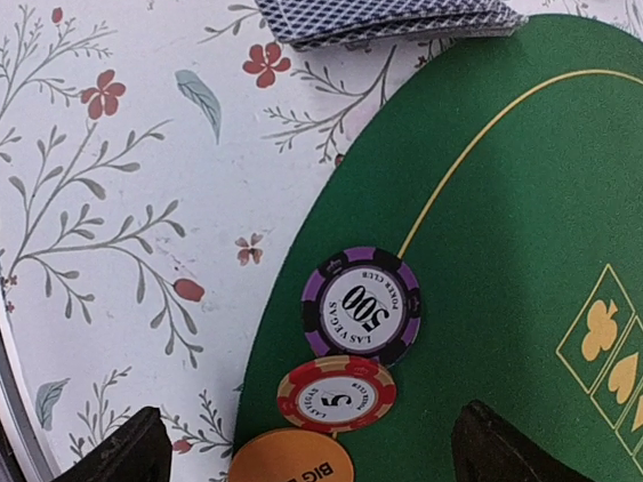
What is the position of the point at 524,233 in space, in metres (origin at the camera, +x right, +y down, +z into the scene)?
(0.088, -0.003, 0.153)

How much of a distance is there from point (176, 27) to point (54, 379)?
0.143 meters

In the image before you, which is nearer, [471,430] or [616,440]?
[471,430]

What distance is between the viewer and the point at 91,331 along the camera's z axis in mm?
121

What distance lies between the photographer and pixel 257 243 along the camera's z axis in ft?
0.436

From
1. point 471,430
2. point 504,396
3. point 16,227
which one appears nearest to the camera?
point 471,430

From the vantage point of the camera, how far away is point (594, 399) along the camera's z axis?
16.3 centimetres

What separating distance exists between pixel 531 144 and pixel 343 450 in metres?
0.151

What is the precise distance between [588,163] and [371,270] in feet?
0.443

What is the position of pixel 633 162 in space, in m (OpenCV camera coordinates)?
(0.180, -0.043, 0.171)

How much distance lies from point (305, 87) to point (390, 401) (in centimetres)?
11.6

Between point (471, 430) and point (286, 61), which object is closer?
point (471, 430)

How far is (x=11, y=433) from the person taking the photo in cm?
11.8

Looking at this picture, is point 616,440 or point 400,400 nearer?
point 400,400

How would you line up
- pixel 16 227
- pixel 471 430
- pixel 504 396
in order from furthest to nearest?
1. pixel 504 396
2. pixel 16 227
3. pixel 471 430

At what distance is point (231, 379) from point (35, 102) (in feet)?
0.429

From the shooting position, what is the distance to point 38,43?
116 millimetres

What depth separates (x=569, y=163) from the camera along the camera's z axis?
15.9 cm

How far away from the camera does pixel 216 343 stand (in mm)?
130

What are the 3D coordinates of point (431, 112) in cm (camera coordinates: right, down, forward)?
(4.4, -5.1, 14.5)

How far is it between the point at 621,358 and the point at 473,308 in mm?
117

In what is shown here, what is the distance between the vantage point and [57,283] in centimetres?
11.8

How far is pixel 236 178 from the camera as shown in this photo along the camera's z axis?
0.432ft
